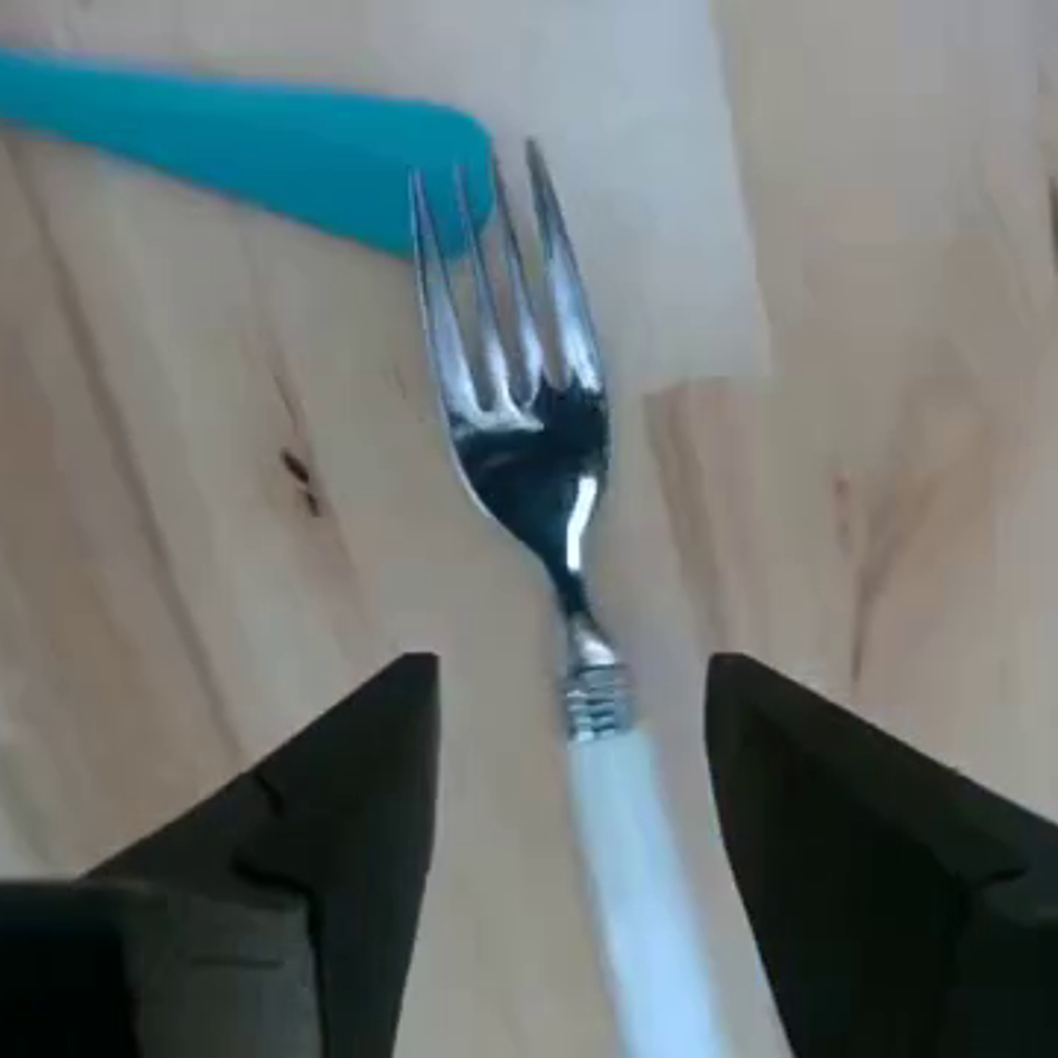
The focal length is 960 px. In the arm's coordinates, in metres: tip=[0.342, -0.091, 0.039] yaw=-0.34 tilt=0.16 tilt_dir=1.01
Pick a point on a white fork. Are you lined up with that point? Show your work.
White fork: at (580, 636)
Spot straight below the gripper: (549, 599)
Error right in the picture ≈ 0.005 m
Error up in the picture ≈ -0.006 m
Picture right, in the arm's axes = (cos(yaw), sin(yaw)) = (cos(-0.34), sin(-0.34)) = (0.943, -0.333)
Picture up, in the arm's axes = (-sin(yaw), cos(yaw)) = (0.333, 0.943)
Move = error right × picture right + error up × picture up = 0.005 × (0.943, -0.333) + (-0.006) × (0.333, 0.943) = (0.003, -0.007) m
Target = tip + move = (0.342, -0.091) + (0.003, -0.007) = (0.345, -0.098) m
Length of the move = √(0.003² + (-0.007)²) = 0.008 m
Lined up (within 0.02 m)? 0.008 < 0.02, so yes
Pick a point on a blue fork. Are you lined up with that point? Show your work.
Blue fork: at (92, 110)
Spot straight below the gripper: (549, 599)
Error right in the picture ≈ -0.064 m
Error up in the picture ≈ 0.071 m
Picture right, in the arm's axes = (cos(yaw), sin(yaw)) = (cos(-0.34), sin(-0.34)) = (0.943, -0.333)
Picture up, in the arm's axes = (-sin(yaw), cos(yaw)) = (0.333, 0.943)
Move = error right × picture right + error up × picture up = -0.064 × (0.943, -0.333) + 0.071 × (0.333, 0.943) = (-0.037, 0.088) m
Target = tip + move = (0.342, -0.091) + (-0.037, 0.088) = (0.305, -0.003) m
Length of the move = √((-0.037)² + 0.088²) = 0.095 m
Lined up (within 0.02 m)? 0.095 ≥ 0.02, so no
